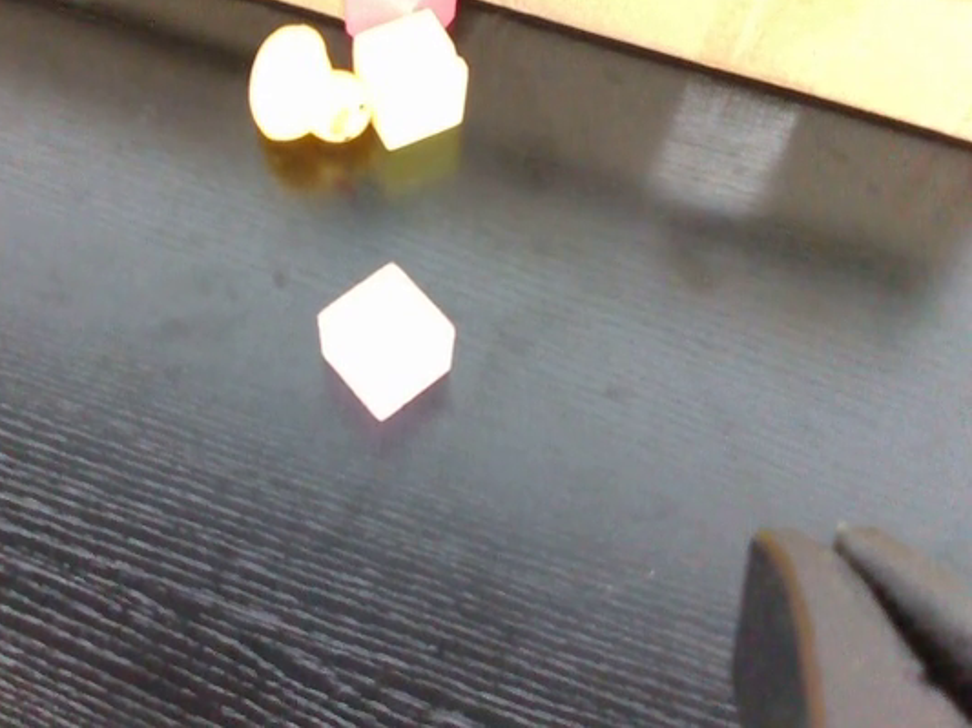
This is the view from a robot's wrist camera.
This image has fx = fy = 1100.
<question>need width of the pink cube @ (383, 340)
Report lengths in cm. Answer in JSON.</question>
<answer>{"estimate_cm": 4.6}</answer>
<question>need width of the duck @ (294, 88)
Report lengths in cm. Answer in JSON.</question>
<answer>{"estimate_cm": 4.5}</answer>
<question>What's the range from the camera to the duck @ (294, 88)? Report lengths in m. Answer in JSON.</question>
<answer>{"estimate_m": 0.452}</answer>
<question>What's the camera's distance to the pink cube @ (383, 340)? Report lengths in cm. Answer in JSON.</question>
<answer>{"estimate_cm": 39.7}</answer>
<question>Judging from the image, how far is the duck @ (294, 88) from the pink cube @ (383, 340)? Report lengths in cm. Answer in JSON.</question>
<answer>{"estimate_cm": 12.1}</answer>
